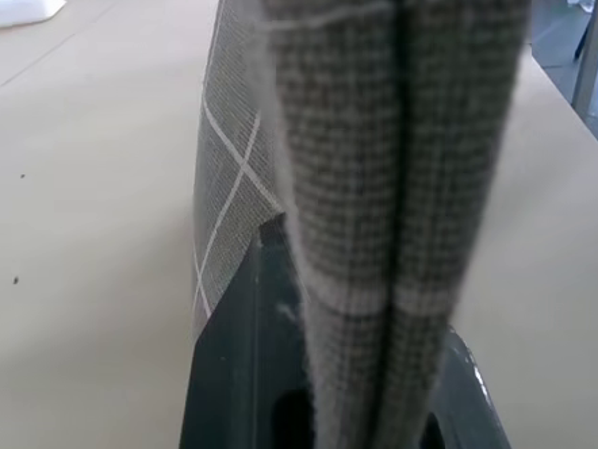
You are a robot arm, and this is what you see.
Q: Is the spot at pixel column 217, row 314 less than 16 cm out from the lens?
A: Yep
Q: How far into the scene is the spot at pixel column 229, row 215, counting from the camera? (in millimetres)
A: 107 mm
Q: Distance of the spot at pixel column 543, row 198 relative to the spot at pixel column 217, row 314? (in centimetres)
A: 21.0 cm
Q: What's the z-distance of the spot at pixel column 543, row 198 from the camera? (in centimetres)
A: 24.0 cm
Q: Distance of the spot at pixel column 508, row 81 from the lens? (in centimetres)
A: 4.9 cm
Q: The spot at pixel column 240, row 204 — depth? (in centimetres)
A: 10.4 cm
